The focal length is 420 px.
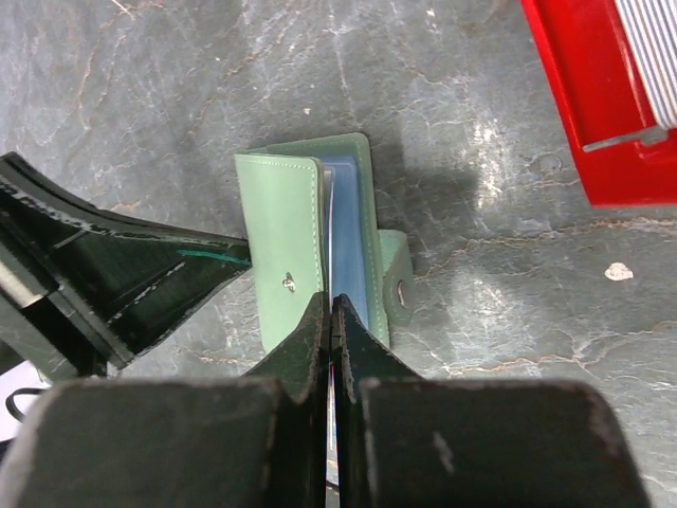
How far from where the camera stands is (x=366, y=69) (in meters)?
0.163

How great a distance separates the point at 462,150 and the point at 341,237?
57 millimetres

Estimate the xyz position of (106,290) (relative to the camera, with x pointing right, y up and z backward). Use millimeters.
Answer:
(-105, -16, -187)

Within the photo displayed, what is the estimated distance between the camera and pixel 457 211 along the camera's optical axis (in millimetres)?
158

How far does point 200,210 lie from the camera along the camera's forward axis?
0.255 m

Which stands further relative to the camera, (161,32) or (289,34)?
(161,32)

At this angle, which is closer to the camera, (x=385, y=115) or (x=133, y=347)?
(x=385, y=115)

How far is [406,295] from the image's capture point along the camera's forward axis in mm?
179

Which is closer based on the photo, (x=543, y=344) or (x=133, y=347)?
(x=543, y=344)

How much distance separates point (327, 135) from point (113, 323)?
128 millimetres

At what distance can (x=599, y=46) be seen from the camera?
86 mm

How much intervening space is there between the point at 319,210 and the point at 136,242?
0.097 meters

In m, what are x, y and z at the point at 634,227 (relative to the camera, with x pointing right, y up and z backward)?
(0.092, 0.009, -0.126)

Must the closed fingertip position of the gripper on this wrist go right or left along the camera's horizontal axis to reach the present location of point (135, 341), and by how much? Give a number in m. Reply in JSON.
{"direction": "left", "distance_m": 0.094}

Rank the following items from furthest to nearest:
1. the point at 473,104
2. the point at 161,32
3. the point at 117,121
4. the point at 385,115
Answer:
the point at 117,121 > the point at 161,32 > the point at 385,115 > the point at 473,104

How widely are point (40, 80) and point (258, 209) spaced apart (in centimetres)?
27.6

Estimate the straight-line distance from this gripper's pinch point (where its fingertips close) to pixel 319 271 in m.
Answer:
0.013

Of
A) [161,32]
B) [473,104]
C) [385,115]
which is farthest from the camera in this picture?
[161,32]

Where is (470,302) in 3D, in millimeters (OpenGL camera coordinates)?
(54, -19, -166)

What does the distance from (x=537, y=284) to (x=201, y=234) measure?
0.157 meters

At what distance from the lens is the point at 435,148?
15.6cm

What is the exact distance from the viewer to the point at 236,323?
268 mm

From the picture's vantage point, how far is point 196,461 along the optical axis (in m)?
0.031

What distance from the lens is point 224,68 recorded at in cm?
20.8

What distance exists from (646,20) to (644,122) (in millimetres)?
20

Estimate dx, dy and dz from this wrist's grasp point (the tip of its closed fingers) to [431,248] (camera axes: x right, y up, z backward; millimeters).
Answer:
(41, 21, -20)

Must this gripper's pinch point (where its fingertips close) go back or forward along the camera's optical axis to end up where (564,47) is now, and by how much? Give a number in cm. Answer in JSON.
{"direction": "back", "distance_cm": 5.6}
